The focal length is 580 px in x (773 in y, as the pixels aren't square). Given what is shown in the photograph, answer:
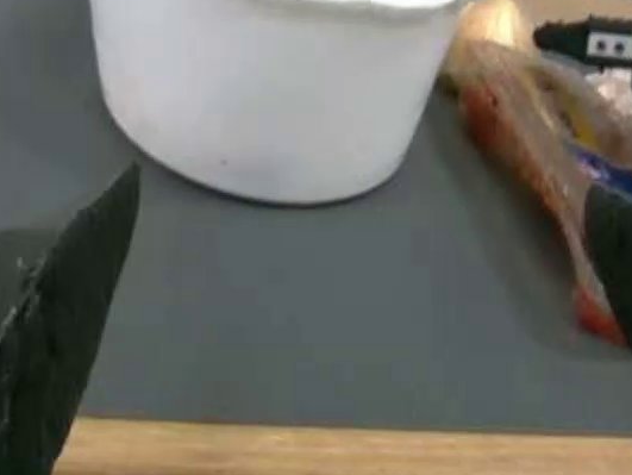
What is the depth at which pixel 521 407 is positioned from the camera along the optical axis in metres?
0.244

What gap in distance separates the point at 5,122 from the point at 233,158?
0.123 meters

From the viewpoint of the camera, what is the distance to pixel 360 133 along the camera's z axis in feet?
0.957

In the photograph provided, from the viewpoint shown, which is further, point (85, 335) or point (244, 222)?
point (244, 222)

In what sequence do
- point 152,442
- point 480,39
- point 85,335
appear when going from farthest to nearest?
point 480,39 → point 152,442 → point 85,335

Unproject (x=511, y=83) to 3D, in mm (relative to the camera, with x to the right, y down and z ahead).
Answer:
(128, -76, 378)

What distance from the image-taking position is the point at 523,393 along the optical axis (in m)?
0.250

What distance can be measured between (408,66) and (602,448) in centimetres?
15.5

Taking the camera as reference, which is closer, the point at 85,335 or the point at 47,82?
the point at 85,335

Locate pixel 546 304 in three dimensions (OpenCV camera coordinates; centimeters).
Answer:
(11.7, 2.5, 29.6)

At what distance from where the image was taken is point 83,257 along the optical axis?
102 mm

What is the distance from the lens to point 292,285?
0.266m

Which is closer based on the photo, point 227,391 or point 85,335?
point 85,335

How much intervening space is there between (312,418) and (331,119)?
4.39 inches

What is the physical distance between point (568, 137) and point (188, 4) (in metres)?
0.233

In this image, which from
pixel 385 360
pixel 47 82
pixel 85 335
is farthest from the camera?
pixel 47 82

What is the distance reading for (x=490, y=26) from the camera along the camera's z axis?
1.398ft

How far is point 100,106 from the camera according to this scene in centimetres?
33.0

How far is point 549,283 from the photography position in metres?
0.307

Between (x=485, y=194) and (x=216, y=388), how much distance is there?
210mm

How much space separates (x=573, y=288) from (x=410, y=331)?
0.346 ft

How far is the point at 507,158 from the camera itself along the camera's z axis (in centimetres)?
38.0

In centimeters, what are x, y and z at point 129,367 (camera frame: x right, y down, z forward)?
(-6.9, 3.6, 21.5)
